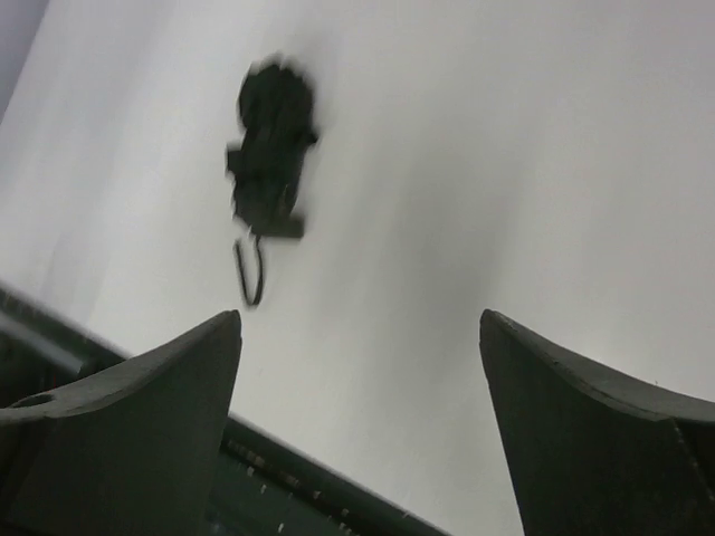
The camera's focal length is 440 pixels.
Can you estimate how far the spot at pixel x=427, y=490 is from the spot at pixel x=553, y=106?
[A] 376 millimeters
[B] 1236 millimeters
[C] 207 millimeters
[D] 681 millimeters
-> [A]
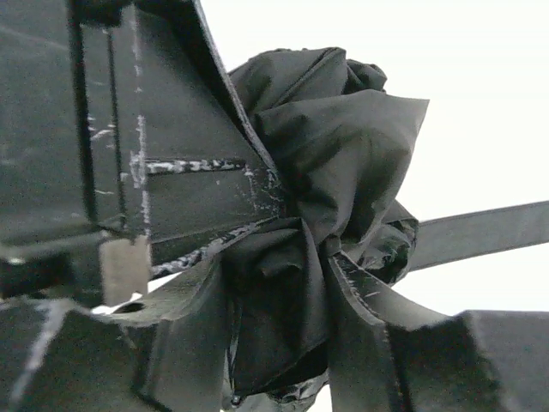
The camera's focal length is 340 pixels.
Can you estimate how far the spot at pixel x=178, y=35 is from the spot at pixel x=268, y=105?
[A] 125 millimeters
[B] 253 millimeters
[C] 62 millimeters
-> [C]
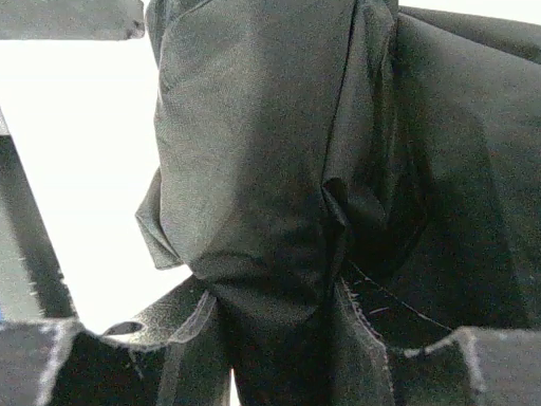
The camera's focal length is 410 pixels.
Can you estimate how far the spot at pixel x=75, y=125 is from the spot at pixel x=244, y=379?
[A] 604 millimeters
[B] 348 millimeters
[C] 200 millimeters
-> [C]
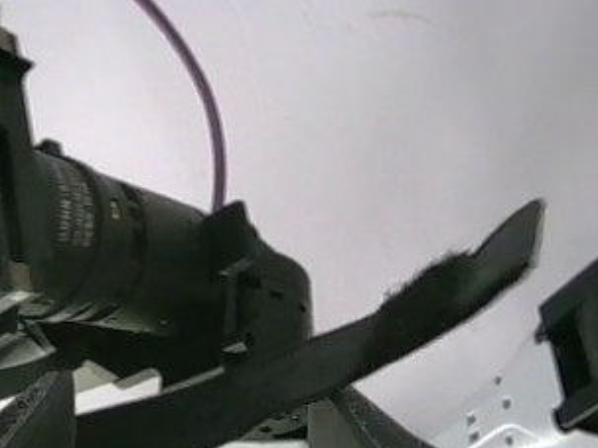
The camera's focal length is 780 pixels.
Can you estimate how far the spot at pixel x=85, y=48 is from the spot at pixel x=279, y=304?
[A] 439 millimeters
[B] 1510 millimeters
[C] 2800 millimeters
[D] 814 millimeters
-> [A]
